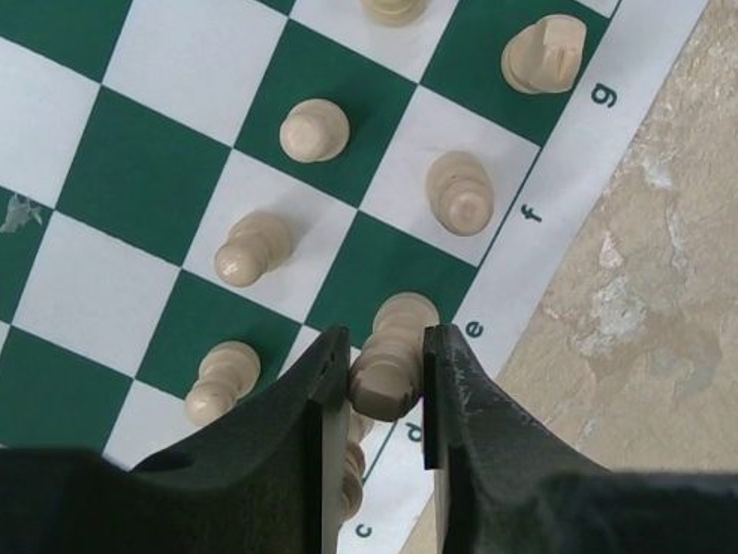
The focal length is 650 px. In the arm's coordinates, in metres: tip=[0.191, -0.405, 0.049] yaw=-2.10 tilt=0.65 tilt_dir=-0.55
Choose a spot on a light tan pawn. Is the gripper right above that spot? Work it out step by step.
Light tan pawn: pixel (229, 363)
Spot straight below the gripper: (398, 339)
Gap right in the image ≈ -0.046 m
Gap up in the image ≈ -0.016 m
Image right, in the arm's axes = (cos(yaw), sin(yaw)) = (cos(-2.10), sin(-2.10)) = (-0.505, -0.863)
Image up, in the arm's axes = (-sin(yaw), cos(yaw)) = (0.863, -0.505)
Move = gap right × image right + gap up × image up = -0.046 × (-0.505, -0.863) + (-0.016) × (0.863, -0.505) = (0.009, 0.048) m
Goal = tip + move = (0.191, -0.405) + (0.009, 0.048) = (0.200, -0.357) m
Length of the move = √(0.009² + 0.048²) = 0.049 m
Lined up (within 0.02 m)? 0.049 ≥ 0.02, so no
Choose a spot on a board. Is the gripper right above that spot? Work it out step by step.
Board: pixel (71, 26)
Spot straight below the gripper: (398, 339)
Gap right in the image ≈ -0.083 m
Gap up in the image ≈ 0.073 m
Image right, in the arm's axes = (cos(yaw), sin(yaw)) = (cos(-2.10), sin(-2.10)) = (-0.505, -0.863)
Image up, in the arm's axes = (-sin(yaw), cos(yaw)) = (0.863, -0.505)
Move = gap right × image right + gap up × image up = -0.083 × (-0.505, -0.863) + 0.073 × (0.863, -0.505) = (0.105, 0.035) m
Goal = tip + move = (0.191, -0.405) + (0.105, 0.035) = (0.296, -0.370) m
Length of the move = √(0.105² + 0.035²) = 0.111 m
Lined up (within 0.02 m)? 0.111 ≥ 0.02, so no
